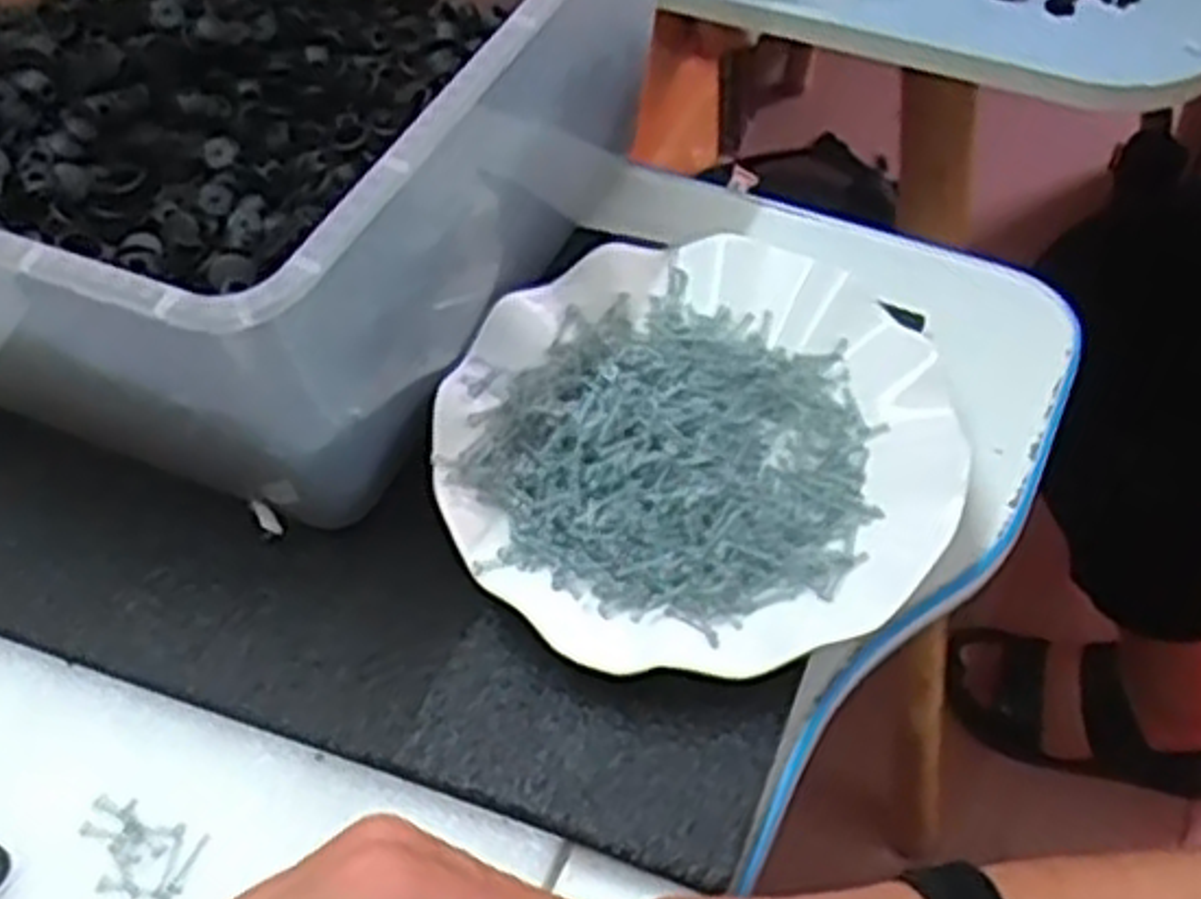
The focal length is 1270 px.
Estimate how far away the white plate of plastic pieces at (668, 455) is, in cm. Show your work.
Edge pixels: (431, 455), (972, 455)
Real size ~ 19.4 cm
Size in pixels = 972 - 431 = 541 px
Distance = focal length * real size / size in pixels = 1270 * 19.4 / 541 = 45.5 cm
